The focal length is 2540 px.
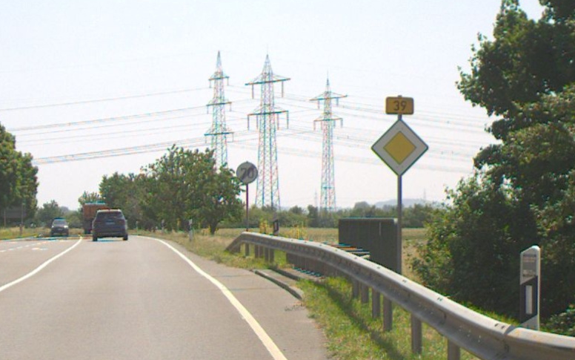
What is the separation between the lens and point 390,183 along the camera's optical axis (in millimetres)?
35877

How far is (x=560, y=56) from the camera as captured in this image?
55.6 m

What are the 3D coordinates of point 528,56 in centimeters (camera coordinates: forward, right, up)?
(5635, 528, 269)

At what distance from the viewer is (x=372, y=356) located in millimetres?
24182

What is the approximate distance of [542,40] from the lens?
55.3m

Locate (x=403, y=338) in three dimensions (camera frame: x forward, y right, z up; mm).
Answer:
(26280, 1196, -1628)

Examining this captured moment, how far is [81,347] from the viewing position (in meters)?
27.4

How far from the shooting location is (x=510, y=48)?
2219 inches

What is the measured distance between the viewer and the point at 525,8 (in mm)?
57241

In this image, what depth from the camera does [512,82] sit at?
56.5 metres

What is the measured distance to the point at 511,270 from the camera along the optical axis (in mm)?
56681
